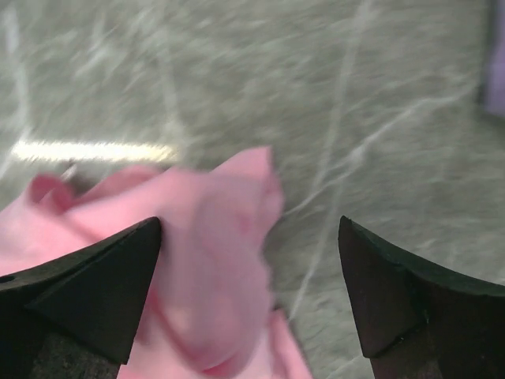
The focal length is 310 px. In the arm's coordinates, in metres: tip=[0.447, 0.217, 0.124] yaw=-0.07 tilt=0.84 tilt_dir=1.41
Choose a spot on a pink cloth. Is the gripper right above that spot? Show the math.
Pink cloth: at (211, 325)
Going straight down, the gripper lands at: (241, 205)
Gap right in the picture ~ -0.019 m
Gap up in the picture ~ -0.050 m
Picture right, in the arm's axes = (cos(yaw), sin(yaw)) = (cos(-0.07), sin(-0.07)) = (0.998, -0.070)
Picture up, in the arm's axes = (-sin(yaw), cos(yaw)) = (0.070, 0.998)
Move = gap right * picture right + gap up * picture up = -0.019 * (0.998, -0.070) + (-0.050) * (0.070, 0.998) = (-0.022, -0.049) m
New position = tip + move = (0.447, 0.217) + (-0.022, -0.049) = (0.425, 0.168) m
Length of the move = sqrt((-0.022)**2 + (-0.049)**2) = 0.054 m
Lined up (within 0.02 m)? 0.054 >= 0.02, so no
